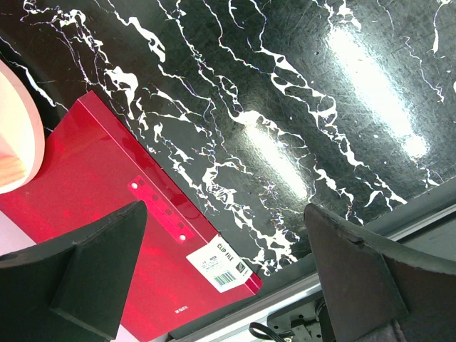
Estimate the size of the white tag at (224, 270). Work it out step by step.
True span: about 7.0 cm
Endpoints: (203, 246), (237, 286)
Span in pixels = sqrt((237 - 203)^2 + (286 - 246)^2) = 52 px
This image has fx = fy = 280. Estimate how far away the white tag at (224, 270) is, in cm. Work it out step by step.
Depth = focal length * true span / span in pixels = 280 * 7.0 / 52 = 37.7 cm
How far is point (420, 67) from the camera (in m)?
0.25
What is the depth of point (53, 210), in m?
0.38
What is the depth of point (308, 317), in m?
0.36
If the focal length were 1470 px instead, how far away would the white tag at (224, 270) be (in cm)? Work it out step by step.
Depth = focal length * true span / span in pixels = 1470 * 7.0 / 52 = 197.9 cm
